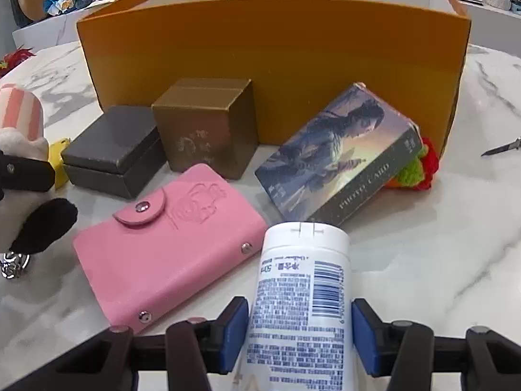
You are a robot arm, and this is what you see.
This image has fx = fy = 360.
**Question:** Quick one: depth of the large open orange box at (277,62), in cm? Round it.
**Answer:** Around 22 centimetres

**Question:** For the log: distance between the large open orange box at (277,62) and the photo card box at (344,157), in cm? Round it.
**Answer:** Around 8 centimetres

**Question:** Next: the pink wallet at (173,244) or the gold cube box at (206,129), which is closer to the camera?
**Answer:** The pink wallet

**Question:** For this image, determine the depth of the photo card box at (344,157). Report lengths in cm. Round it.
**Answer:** Around 19 centimetres

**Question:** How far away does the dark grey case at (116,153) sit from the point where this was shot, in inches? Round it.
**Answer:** Around 9 inches

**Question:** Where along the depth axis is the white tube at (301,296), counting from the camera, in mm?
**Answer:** Around 130 millimetres

